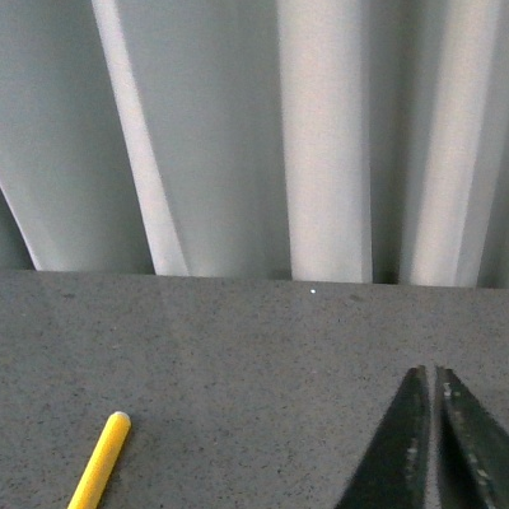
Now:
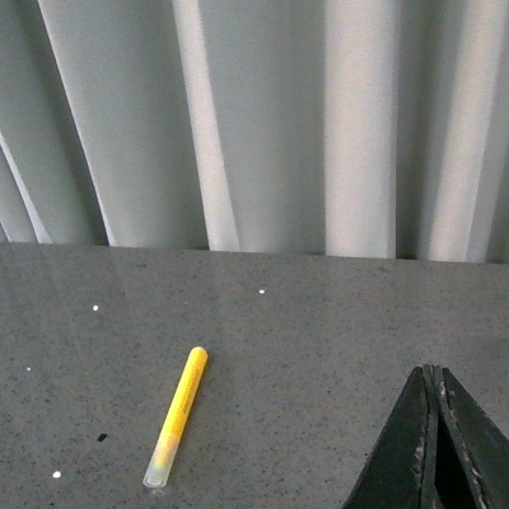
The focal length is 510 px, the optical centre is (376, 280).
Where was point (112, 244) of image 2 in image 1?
[38, 268]
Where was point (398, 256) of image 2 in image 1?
[376, 278]
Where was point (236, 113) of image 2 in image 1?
[171, 115]
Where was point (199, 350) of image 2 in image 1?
[118, 417]
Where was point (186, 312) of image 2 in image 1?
[114, 358]
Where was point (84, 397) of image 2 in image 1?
out of view
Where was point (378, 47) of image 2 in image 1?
[342, 33]
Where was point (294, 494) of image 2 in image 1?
out of view
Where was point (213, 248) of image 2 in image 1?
[157, 272]
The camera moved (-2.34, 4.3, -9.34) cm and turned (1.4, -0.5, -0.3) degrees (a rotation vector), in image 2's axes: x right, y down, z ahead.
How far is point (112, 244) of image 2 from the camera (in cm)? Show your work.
Same point in image 1: (38, 268)
Lens distortion: small
Corrected for the turn = (38, 268) rotated by (-1.4, 0.5, 0.3) degrees = (45, 279)
Shift in x = 45 − 112 = -67 px
Pixels from centre = 45 − 376 = -331 px
Depth = (focal length × move right − pixels from centre × move ahead) / shift = (510 × (-2.34) − (-331) × (-9.34)) / (-67) = (-1193.4 − 3091.54) / (-67) = -4284.94 / (-67) = 64.0 cm
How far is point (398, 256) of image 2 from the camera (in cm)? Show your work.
Same point in image 1: (376, 278)
Lens distortion: small
Corrected for the turn = (376, 278) rotated by (-1.4, 0.5, 0.3) degrees = (380, 290)
Shift in y = 290 − 256 = 34 px
Pixels from centre = 290 − 280 = 10 px
Depth = (focal length × move down − pixels from centre × move ahead) / shift = (510 × 4.3 − 10 × (-9.34)) / 34 = (2193 − (-93.4)) / 34 = 2286.4 / 34 = 67.2 cm
